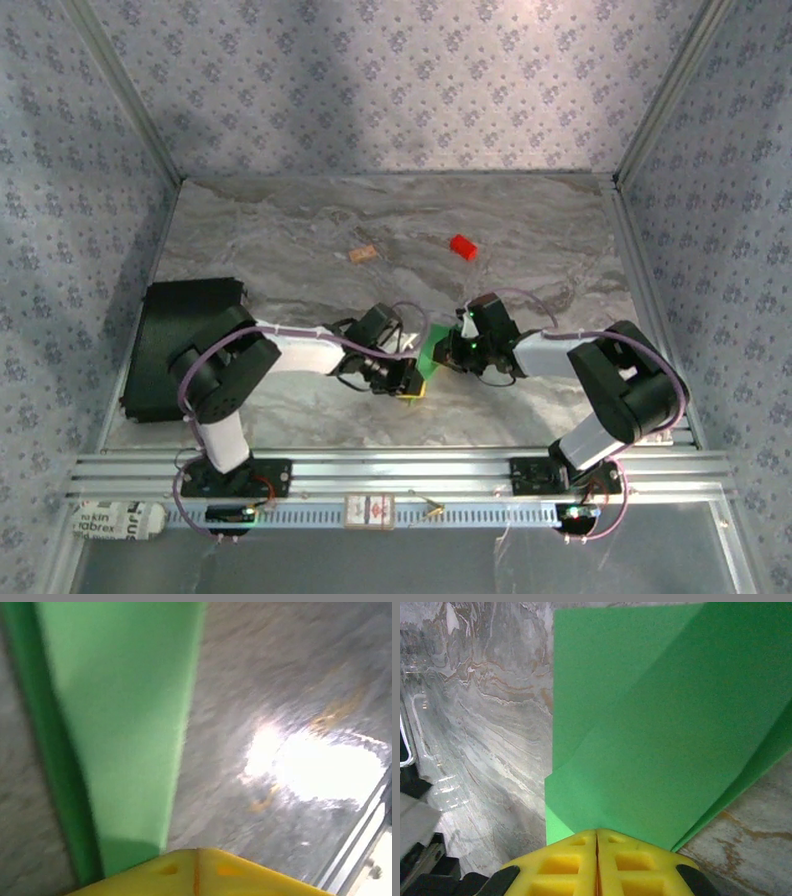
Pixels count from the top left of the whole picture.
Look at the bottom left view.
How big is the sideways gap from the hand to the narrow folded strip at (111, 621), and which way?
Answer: Left 1.4 centimeters.
